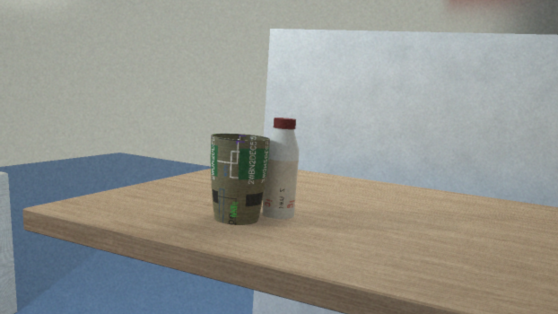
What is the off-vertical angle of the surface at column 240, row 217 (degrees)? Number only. 9
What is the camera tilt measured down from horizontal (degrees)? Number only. 8
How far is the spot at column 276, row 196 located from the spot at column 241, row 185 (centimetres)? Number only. 6.9
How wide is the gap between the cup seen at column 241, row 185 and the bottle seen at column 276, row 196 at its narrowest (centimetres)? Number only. 0.6
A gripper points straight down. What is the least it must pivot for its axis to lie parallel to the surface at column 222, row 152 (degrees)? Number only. 1
